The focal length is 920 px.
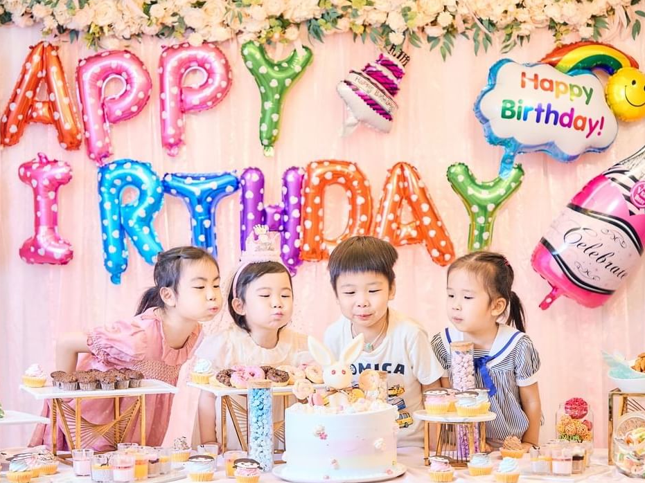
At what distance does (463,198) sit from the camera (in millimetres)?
4551

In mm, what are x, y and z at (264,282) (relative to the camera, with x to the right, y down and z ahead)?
(-199, 141, 3151)

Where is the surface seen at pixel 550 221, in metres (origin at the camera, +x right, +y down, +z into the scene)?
(1.15, -0.10, 4.66)

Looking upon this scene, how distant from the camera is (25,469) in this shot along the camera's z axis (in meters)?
2.46

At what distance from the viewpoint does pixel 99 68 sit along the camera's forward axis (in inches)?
178

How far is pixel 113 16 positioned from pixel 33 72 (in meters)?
0.48

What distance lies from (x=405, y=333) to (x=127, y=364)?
3.28 ft

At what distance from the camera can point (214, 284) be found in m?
3.24

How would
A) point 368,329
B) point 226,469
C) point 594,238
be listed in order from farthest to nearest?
point 594,238 → point 368,329 → point 226,469

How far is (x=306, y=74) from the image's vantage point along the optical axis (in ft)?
15.3

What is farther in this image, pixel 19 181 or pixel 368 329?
pixel 19 181

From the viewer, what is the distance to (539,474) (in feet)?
8.61

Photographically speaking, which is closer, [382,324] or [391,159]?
[382,324]

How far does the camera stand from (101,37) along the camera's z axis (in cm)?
459

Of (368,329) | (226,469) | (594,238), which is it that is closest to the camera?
(226,469)

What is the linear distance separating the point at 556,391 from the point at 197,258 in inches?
88.1

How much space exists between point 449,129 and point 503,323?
140 centimetres

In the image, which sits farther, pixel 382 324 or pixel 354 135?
pixel 354 135

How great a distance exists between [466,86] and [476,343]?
76.1 inches

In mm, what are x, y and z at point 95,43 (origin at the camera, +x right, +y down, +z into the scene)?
(-1127, -984, 4572)

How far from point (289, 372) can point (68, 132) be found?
220 centimetres

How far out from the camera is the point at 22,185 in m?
4.67

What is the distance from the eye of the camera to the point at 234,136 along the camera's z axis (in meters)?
4.67
